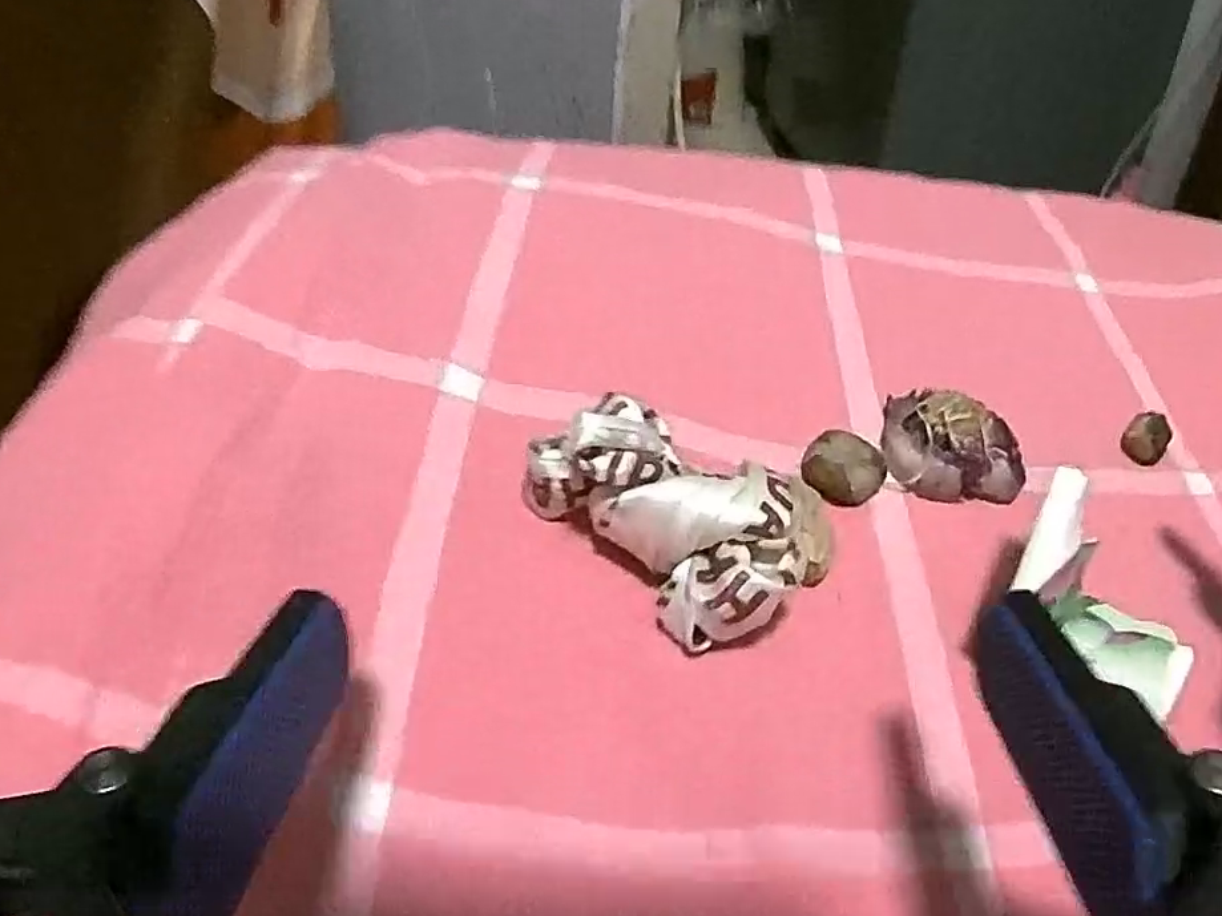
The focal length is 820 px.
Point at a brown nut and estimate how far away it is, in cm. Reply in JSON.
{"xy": [842, 465], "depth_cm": 19.0}
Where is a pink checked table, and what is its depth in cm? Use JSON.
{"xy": [678, 875], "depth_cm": 11.6}
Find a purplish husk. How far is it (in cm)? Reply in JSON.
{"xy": [955, 443], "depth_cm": 19.3}
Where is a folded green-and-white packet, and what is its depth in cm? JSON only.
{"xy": [1104, 625], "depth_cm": 16.1}
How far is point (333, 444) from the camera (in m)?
0.168
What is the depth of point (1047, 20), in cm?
93.7
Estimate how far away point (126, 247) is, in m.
0.260
